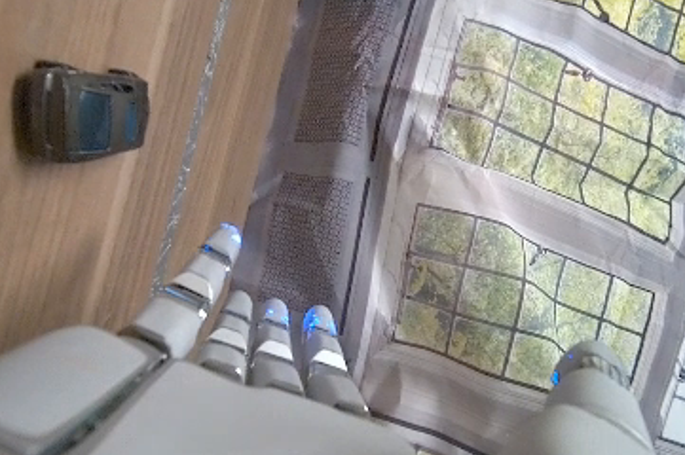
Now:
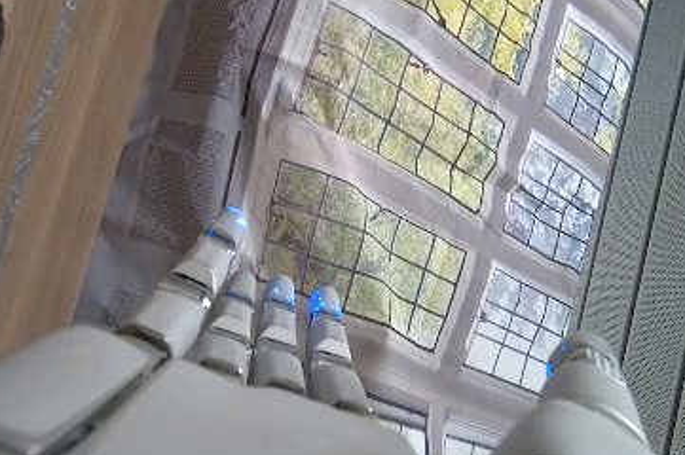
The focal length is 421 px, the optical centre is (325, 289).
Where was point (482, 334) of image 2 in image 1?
[684, 398]
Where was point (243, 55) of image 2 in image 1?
[371, 95]
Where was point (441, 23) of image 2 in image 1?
[603, 18]
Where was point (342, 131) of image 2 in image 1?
[488, 163]
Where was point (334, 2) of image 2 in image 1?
[471, 18]
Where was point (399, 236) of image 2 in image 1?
[565, 280]
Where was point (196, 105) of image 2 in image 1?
[321, 155]
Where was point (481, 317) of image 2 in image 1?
[680, 376]
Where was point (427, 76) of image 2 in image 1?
[589, 84]
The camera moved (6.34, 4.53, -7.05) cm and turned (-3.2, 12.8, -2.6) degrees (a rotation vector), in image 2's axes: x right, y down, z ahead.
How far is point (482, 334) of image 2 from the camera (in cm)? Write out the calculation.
Same point in image 1: (684, 398)
Lens distortion: small, but non-square pixels can throw off triangulation
Depth ≈ 72.8 cm
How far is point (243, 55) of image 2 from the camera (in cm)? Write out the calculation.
Same point in image 1: (371, 95)
Lens distortion: small, but non-square pixels can throw off triangulation
Depth ≈ 58.1 cm
